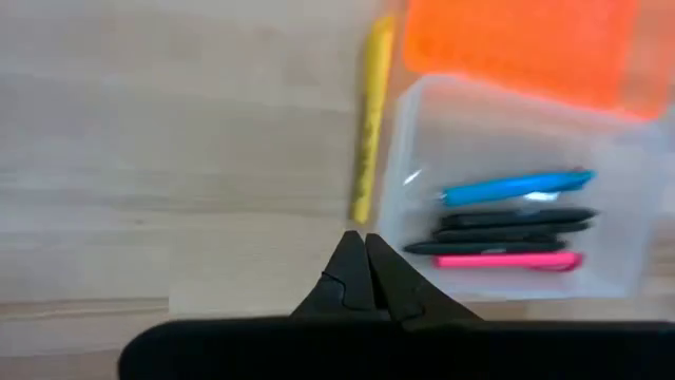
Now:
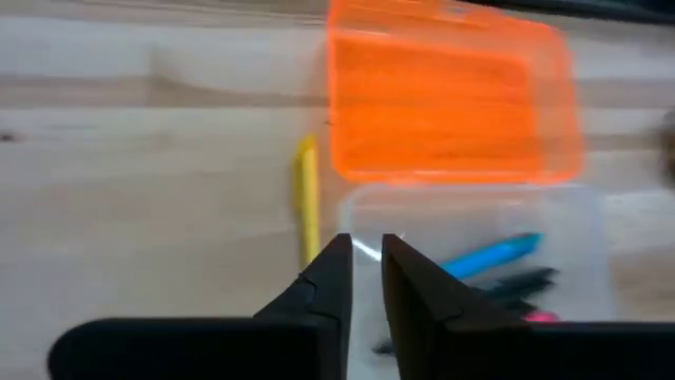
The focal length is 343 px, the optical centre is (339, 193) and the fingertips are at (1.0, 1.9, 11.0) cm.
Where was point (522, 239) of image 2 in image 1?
[571, 173]
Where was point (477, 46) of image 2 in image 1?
out of view
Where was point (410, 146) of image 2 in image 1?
[486, 49]
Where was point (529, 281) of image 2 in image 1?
[565, 218]
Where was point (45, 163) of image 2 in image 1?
out of view
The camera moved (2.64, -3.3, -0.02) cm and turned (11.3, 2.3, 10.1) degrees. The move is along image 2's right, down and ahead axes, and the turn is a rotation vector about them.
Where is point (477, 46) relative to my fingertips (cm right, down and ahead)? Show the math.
Match in image 1: out of view, so can't triangulate
Estimated depth: about 29.4 cm
Right of the camera = (x - centre x) * depth / focal length = (477 - 339) * 29.4 / 343 = 11.8 cm
Down from the camera = (y - centre y) * depth / focal length = (46 - 193) * 29.4 / 343 = -12.6 cm
From the fingertips = (right, down, depth) - fingertips = (11.8, -12.6, 29.4) - (1.0, 1.9, 11.0) = (10.8, -14.5, 18.4) cm
Would the fingertips close on that exact spot? no
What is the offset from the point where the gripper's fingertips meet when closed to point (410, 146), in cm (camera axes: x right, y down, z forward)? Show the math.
Match in image 1: (486, 49)
Lens distortion: small
Without the rotation = (486, 49) rotated by (-11.3, -2.3, -10.1) degrees = (442, 105)
Shift in y = 105 - 146 = -41 px
Pixels from centre = 105 - 193 = -88 px
Depth = (focal length * move down - pixels from centre * move ahead) / shift = (343 * (-3.3) - (-88) * (-0.02)) / (-41) = (-1131.9 - 1.76) / (-41) = -1133.66 / (-41) = 27.7 cm
Right of the camera = (x - centre x) * depth / focal length = (410 - 339) * 27.7 / 343 = 5.7 cm
Down from the camera = (y - centre y) * depth / focal length = (146 - 193) * 27.7 / 343 = -3.8 cm
From the fingertips = (right, down, depth) - fingertips = (5.7, -3.8, 27.7) - (1.0, 1.9, 11.0) = (4.7, -5.7, 16.7) cm
Would the fingertips close on that exact spot? no
